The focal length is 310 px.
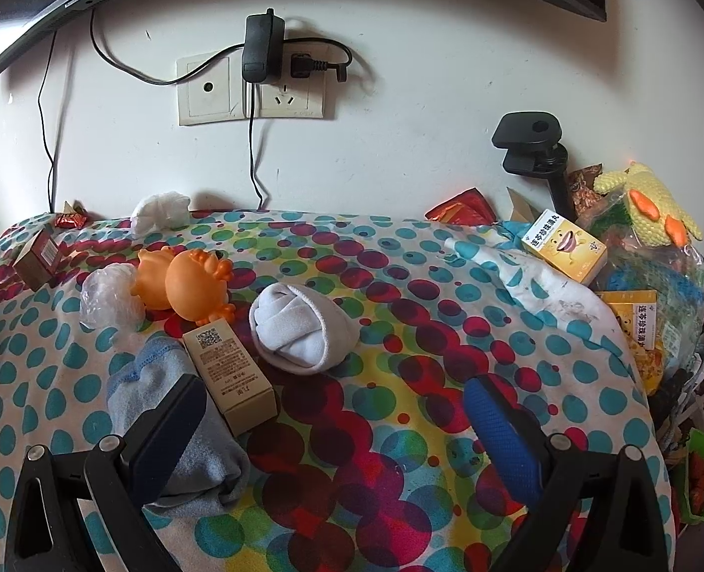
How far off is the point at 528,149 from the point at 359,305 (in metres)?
0.24

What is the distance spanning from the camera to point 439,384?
18.3cm

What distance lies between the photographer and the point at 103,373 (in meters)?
0.16

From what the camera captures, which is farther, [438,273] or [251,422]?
[438,273]

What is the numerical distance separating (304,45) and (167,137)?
196 millimetres

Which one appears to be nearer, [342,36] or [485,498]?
[485,498]

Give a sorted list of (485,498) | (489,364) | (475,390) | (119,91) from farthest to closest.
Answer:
(119,91)
(489,364)
(485,498)
(475,390)

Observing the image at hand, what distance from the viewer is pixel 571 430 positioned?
0.491ft

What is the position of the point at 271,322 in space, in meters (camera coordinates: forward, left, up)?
(0.165, 0.044, -0.020)

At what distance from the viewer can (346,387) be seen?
176 millimetres

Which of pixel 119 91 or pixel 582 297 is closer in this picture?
pixel 582 297

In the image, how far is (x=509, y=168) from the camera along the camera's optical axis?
305 millimetres

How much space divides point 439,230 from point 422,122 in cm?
13.0

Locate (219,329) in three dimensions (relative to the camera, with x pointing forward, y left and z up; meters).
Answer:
(0.167, 0.077, -0.025)

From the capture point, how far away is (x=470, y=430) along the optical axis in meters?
0.16

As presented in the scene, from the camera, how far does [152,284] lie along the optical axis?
7.32 inches

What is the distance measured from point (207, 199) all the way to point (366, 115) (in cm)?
22.1

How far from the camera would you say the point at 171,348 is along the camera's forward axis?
14.2cm

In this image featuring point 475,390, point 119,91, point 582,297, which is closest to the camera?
point 475,390

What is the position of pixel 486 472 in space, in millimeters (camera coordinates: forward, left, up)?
(133, -75, -101)

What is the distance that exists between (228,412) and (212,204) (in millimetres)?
305

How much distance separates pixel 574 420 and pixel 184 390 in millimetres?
227

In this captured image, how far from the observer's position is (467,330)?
0.22 meters
